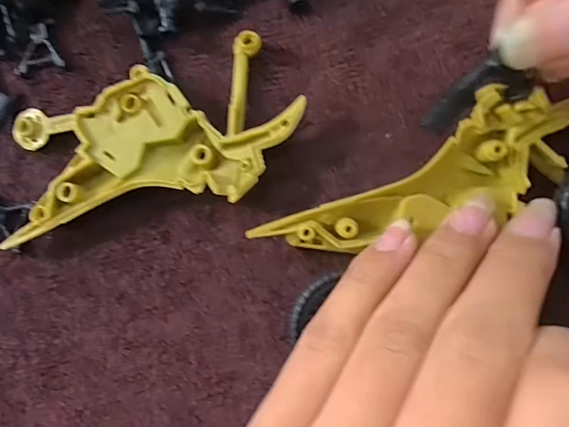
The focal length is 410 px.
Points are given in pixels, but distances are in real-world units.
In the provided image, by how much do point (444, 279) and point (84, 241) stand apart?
11.5 centimetres

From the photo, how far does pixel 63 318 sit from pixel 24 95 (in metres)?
0.084

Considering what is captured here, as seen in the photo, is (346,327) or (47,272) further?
(47,272)

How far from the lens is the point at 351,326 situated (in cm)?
10.6

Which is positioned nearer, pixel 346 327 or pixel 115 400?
pixel 346 327

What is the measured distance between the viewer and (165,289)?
13.7 cm

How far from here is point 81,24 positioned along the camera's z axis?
14.4 centimetres

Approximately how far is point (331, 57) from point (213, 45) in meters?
0.042

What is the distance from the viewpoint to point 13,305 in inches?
5.46

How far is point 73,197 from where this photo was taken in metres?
0.131

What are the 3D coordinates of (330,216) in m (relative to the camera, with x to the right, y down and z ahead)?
(0.014, 0.001, 0.128)

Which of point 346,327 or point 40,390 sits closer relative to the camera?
point 346,327

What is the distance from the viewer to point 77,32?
14.4cm

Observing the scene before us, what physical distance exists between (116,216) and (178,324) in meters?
0.043

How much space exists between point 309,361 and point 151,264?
6.6cm

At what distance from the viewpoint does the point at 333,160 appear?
140 mm

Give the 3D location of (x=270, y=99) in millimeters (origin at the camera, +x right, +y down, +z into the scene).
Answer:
(-5, -39, 140)

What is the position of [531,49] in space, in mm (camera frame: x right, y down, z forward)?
(54, -36, 97)

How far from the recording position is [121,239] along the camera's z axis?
13.9 centimetres

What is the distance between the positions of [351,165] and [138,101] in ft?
0.244

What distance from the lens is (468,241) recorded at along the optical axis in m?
0.116
